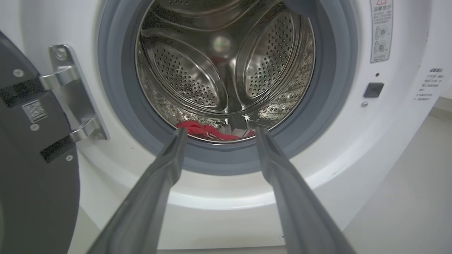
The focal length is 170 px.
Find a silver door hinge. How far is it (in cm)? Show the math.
Location: (63, 82)
Edge pixels: (49, 48), (86, 137)
Apparent size = √((86 − 49)² + (137 − 48)²) = 96 px
True size ≈ 12.0 cm
Distance from the camera = focal length × true size ÷ apparent size = 170 × 12.0 ÷ 96 = 21.2 cm
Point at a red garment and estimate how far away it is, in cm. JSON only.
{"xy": [198, 129], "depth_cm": 41.2}
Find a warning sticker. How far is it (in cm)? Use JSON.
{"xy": [379, 10], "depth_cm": 18.8}
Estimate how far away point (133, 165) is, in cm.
31.1
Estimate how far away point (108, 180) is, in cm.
30.1
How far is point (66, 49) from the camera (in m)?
0.202
